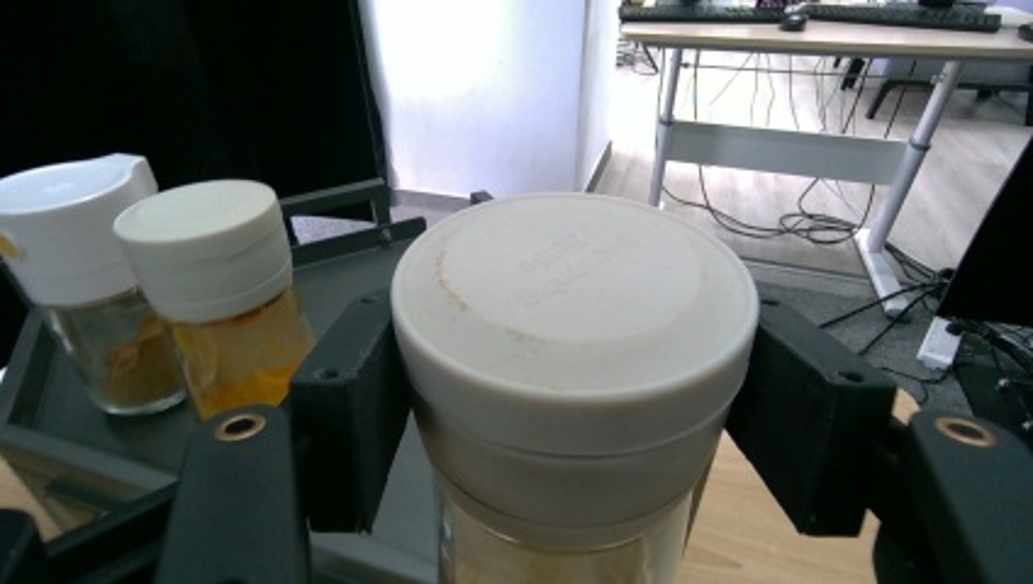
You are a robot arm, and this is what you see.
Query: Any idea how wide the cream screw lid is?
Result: 4.9 cm
